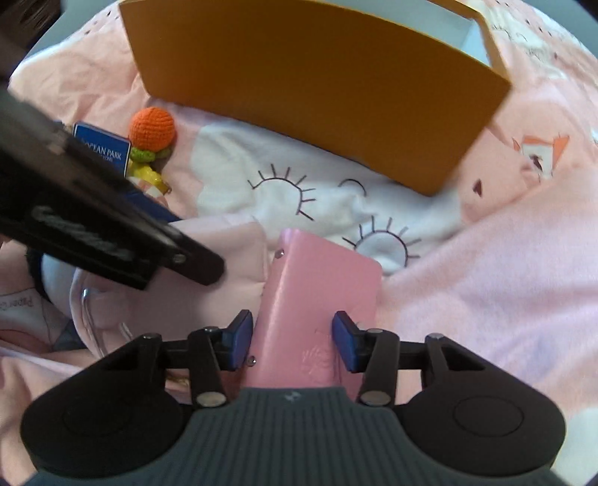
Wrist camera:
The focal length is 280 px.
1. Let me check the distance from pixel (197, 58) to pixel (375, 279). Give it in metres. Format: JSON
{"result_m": 0.205}
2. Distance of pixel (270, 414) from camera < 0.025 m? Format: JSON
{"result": false}
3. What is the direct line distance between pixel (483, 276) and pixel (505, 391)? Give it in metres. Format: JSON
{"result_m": 0.136}
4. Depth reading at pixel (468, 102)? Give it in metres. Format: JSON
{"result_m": 0.117}
